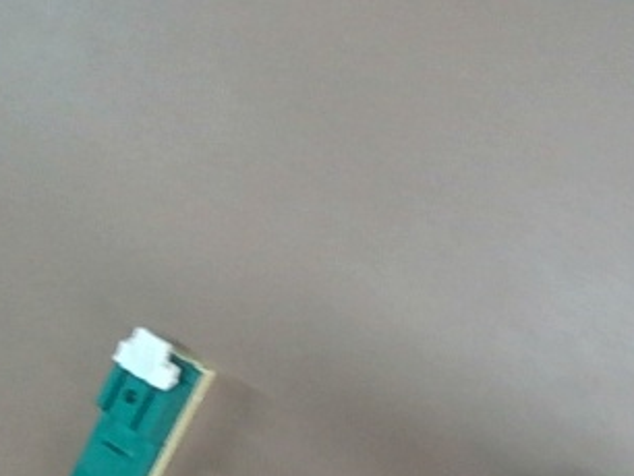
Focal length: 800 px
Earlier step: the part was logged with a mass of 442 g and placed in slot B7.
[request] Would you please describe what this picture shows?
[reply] The picture shows a plain, blurry brownish-grey surface with part of a green object at the lower left, which has a white piece at its end and a tan strip along one side.
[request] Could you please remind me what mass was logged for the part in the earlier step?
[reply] The logged mass was 442 g.
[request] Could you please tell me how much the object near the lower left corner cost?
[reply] I'm sorry, but the photo can't show what that object cost.
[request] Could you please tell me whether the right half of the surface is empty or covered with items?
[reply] The right half of the surface is empty.
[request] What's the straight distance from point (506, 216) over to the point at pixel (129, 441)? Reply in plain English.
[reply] About 0.266 m apart.
